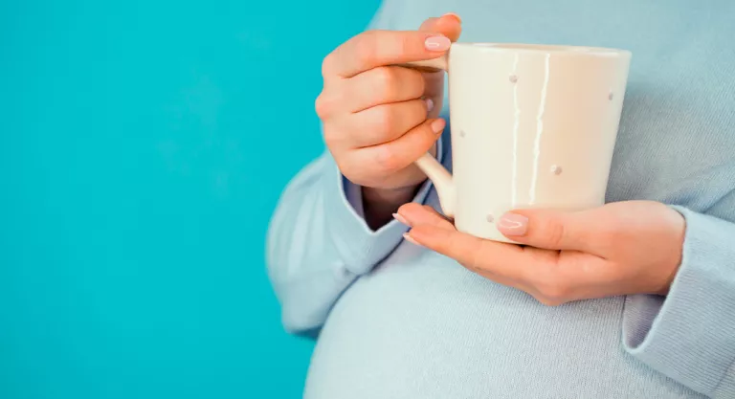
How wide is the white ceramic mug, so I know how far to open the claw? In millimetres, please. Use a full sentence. The real-world width of the white ceramic mug is close to 101 millimeters.
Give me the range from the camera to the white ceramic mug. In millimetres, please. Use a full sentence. The z-distance from the camera to the white ceramic mug is 459 millimeters.
